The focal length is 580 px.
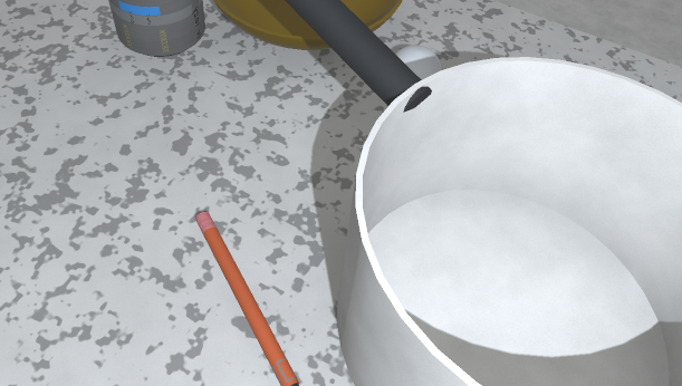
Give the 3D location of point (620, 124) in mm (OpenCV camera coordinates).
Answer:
(155, -38, 331)

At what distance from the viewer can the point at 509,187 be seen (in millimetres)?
398

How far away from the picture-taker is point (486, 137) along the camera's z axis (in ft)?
1.183

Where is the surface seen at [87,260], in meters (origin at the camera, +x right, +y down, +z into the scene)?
(-0.153, 0.041, 0.344)

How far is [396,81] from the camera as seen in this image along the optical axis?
0.972 ft

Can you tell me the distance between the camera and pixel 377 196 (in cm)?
34.5

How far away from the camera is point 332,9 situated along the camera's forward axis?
309mm

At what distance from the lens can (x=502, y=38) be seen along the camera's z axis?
20.13 inches

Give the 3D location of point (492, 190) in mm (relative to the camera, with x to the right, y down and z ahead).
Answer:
(103, -2, 402)

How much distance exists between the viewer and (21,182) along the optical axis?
37.3cm

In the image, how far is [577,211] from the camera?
38.7 cm

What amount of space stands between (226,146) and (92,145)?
93 millimetres

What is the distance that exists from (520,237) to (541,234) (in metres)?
0.015

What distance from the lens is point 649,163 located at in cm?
33.4
